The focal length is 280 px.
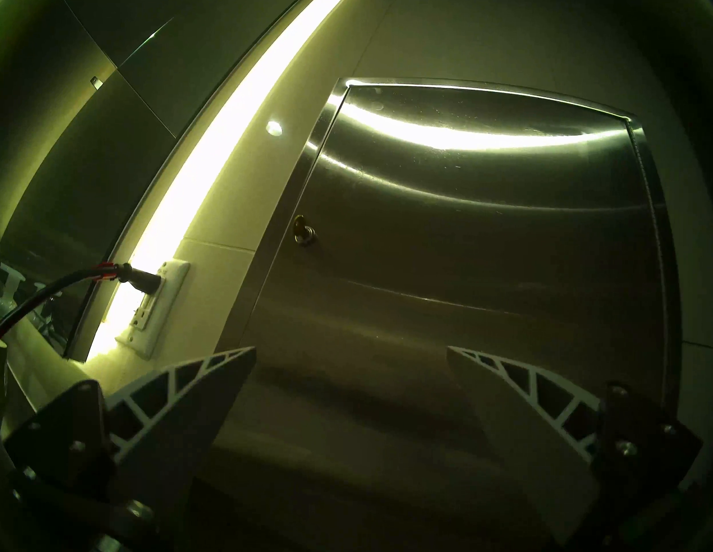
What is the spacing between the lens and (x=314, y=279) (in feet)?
0.90

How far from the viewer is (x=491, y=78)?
0.35 m

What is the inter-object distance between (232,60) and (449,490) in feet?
2.02

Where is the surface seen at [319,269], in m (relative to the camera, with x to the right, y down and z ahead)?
(-0.037, -0.006, 0.278)

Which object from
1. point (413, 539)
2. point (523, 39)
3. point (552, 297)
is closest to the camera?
point (413, 539)

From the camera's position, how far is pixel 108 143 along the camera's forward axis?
403 millimetres

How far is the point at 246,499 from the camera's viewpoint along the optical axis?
0.21 m

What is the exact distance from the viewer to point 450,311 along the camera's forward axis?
0.787ft

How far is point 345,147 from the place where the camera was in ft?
1.10

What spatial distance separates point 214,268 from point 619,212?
0.44 meters

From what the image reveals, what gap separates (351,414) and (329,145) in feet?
1.00

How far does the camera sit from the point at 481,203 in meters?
0.27

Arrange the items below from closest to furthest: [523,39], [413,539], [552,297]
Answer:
[413,539], [552,297], [523,39]

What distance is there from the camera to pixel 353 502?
7.86 inches

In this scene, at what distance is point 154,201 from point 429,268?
1.126ft

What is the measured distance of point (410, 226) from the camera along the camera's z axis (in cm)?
27.8

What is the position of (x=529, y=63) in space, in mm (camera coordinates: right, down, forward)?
(261, -320, 354)

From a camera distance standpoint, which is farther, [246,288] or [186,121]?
[186,121]

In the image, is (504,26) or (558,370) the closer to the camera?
(558,370)

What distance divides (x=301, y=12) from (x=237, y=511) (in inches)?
31.51

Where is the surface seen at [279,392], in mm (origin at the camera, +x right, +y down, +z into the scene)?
(-69, 104, 241)

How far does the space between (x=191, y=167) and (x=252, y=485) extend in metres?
0.40
